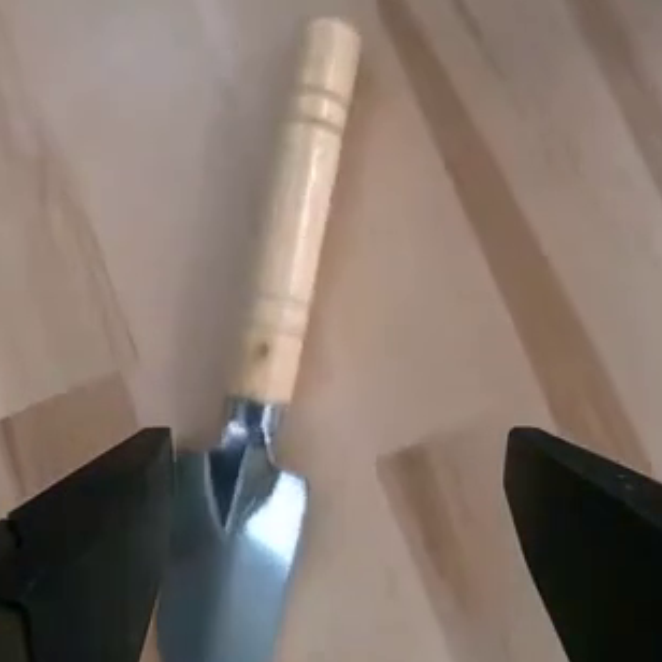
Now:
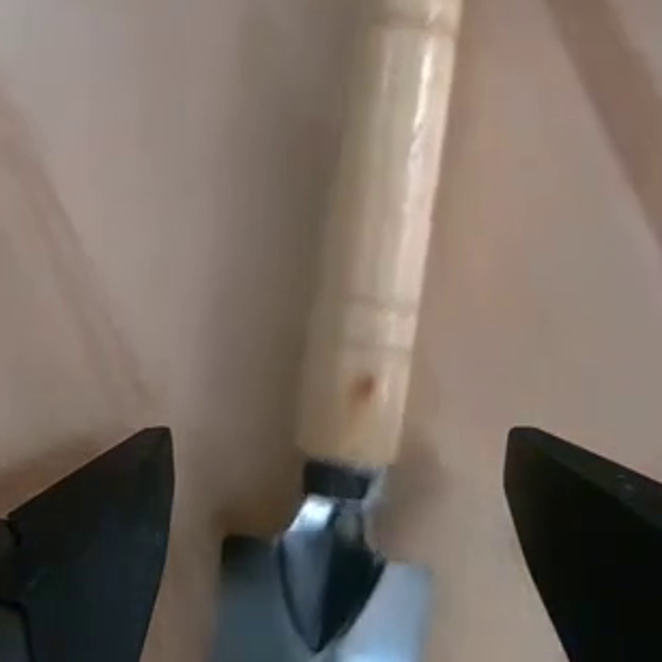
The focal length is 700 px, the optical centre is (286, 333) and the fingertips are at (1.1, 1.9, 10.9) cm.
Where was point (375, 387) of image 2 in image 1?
[269, 351]
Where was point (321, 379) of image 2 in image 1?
[238, 344]
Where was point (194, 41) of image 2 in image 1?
[179, 126]
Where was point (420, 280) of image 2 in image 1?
[310, 283]
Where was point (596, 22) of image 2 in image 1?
[457, 125]
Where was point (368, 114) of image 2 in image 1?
[276, 176]
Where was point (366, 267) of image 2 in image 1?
[269, 275]
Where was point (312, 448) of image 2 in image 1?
[231, 390]
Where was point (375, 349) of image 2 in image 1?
[271, 326]
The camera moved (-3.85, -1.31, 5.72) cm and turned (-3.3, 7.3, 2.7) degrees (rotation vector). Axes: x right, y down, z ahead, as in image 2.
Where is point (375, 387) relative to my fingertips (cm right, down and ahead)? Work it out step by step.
Same point in image 1: (269, 351)
Lens distortion: small
Without the rotation = (269, 351) rotated by (3.3, -7.3, -2.7) degrees = (179, 314)
Shift in x = 179 - 375 = -196 px
Pixels from centre = 179 - 286 = -107 px
Depth = (focal length × move right - pixels from centre × move ahead) / shift = (700 × (-3.85) - (-107) × 5.72) / (-196) = (-2695 - (-612.04)) / (-196) = -2082.96 / (-196) = 10.6 cm
Right of the camera = (x - centre x) × depth / focal length = (375 - 286) × 10.6 / 700 = 1.3 cm
Down from the camera = (y - centre y) × depth / focal length = (387 - 333) × 10.6 / 700 = 0.8 cm
Offset = (right, down, depth) - fingertips = (1.3, 0.8, 10.6) - (1.1, 1.9, 10.9) = (0.2, -1.1, -0.3) cm
Between the fingers? maybe
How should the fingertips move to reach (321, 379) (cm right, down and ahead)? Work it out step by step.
Same point in image 1: (238, 344)
Lens distortion: small
Without the rotation = (238, 344) rotated by (3.3, -7.3, -2.7) degrees = (147, 308)
Shift in x = 147 - 321 = -174 px
Pixels from centre = 147 - 286 = -139 px
Depth = (focal length × move right - pixels from centre × move ahead) / shift = (700 × (-3.85) - (-139) × 5.72) / (-174) = (-2695 - (-795.08)) / (-174) = -1899.92 / (-174) = 10.9 cm
Right of the camera = (x - centre x) × depth / focal length = (321 - 286) × 10.9 / 700 = 0.5 cm
Down from the camera = (y - centre y) × depth / focal length = (379 - 333) × 10.9 / 700 = 0.7 cm
Offset = (right, down, depth) - fingertips = (0.5, 0.7, 10.9) - (1.1, 1.9, 10.9) = (-0.6, -1.2, 0.0) cm
Between the fingers? maybe
